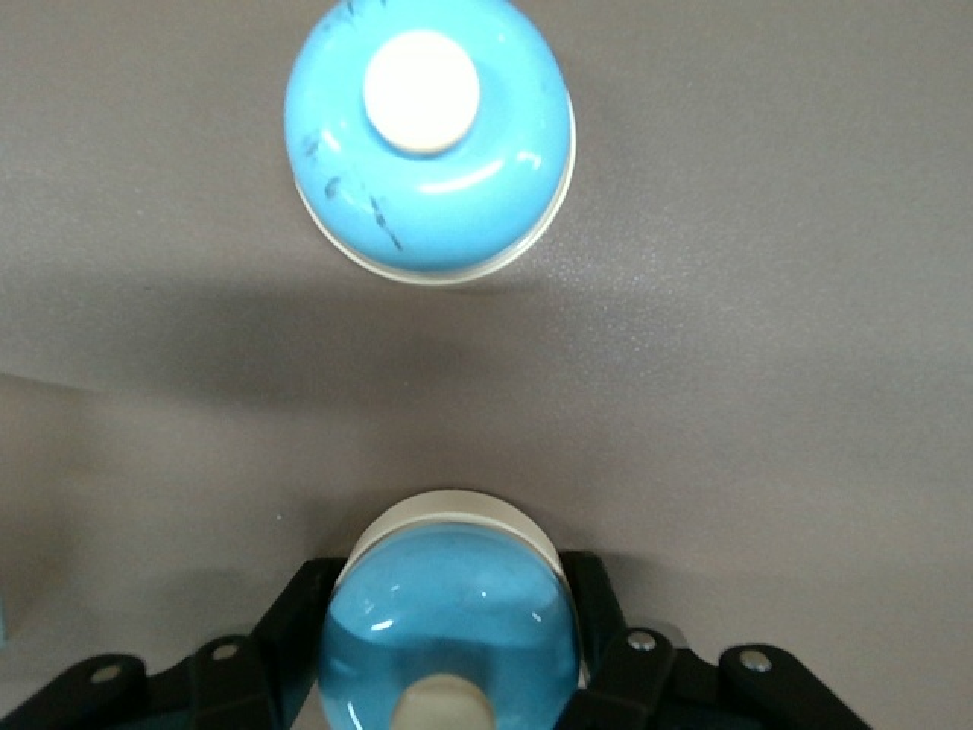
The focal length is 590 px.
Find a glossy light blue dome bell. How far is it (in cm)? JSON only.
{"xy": [431, 120], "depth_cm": 10.2}
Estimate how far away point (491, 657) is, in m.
0.119
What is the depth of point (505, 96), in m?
0.108
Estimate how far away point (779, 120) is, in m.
0.142
